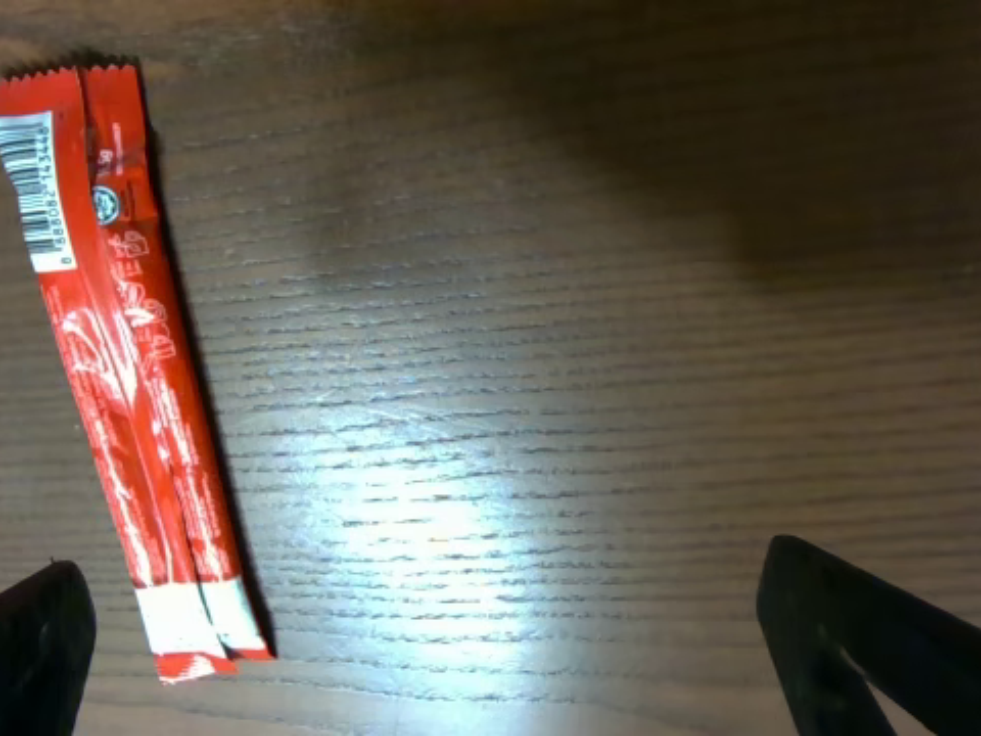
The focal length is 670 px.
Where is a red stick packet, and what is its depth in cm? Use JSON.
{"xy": [68, 119], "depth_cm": 13.5}
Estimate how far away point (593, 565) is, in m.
0.164
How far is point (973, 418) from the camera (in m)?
0.142
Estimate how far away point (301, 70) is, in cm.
13.5
